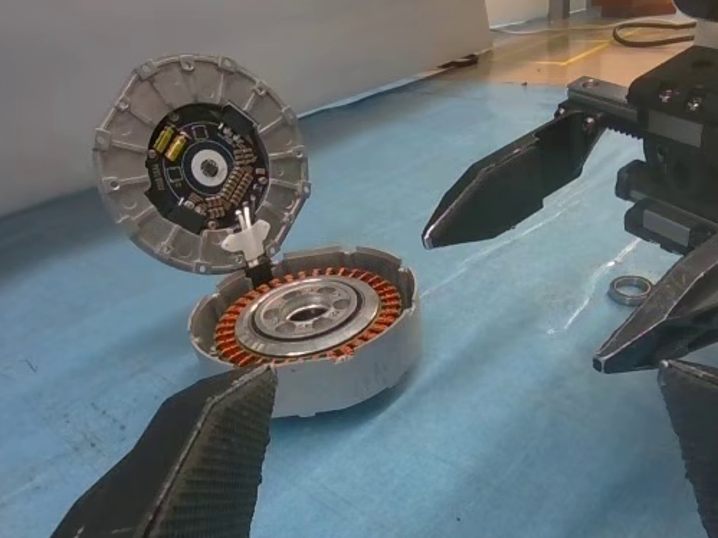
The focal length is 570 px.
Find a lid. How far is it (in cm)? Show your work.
Pixel: (200, 161)
Opposite edges: (147, 252), (257, 80)
Size in pixels = sqrt((257 - 147)^2 + (252 - 80)^2) = 204 px
True size: about 8.7 cm
Depth = focal length * true size / size in pixels = 570 * 8.7 / 204 = 24.3 cm
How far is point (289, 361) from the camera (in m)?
0.198
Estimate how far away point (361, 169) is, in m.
0.475
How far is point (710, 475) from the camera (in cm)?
8.9
